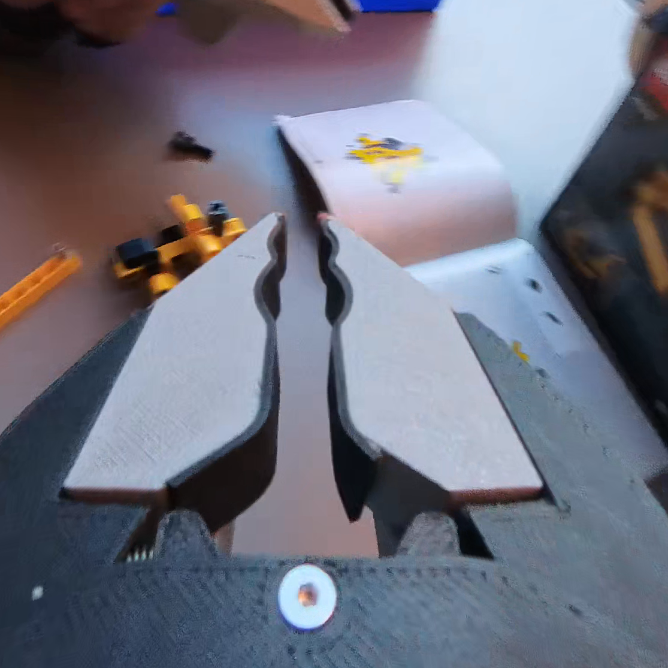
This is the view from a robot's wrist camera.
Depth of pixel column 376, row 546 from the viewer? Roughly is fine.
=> 19 cm.
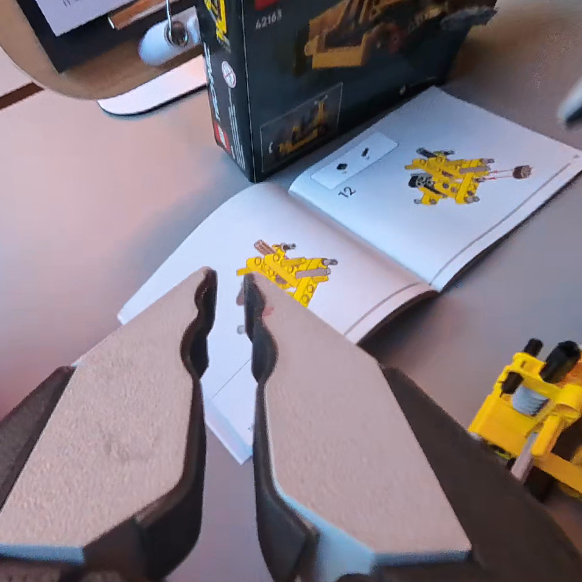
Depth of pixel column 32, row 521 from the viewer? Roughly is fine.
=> 6 cm.
